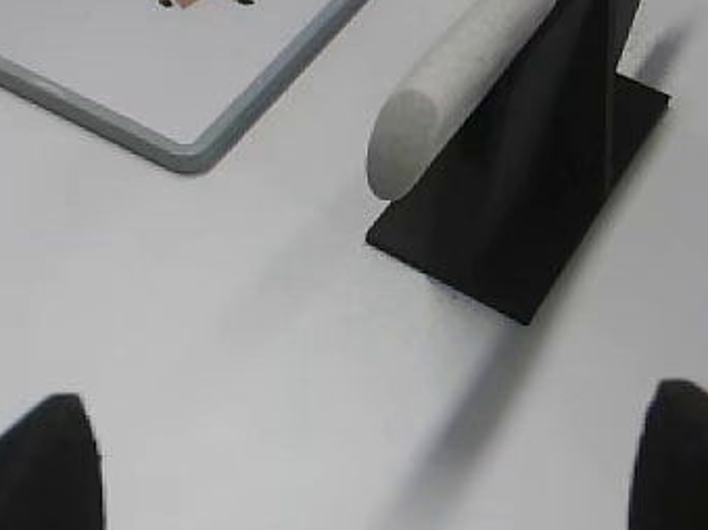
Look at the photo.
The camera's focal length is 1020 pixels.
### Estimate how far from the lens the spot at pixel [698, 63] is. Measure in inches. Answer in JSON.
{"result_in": 19.7}

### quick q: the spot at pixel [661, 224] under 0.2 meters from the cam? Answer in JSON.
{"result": false}

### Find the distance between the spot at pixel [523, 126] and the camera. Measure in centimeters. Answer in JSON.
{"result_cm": 36.0}

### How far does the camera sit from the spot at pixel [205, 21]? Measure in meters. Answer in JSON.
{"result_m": 0.494}

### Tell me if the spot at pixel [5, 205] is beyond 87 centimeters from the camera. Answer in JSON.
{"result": false}

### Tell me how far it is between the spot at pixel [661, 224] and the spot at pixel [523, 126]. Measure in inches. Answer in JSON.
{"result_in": 4.4}

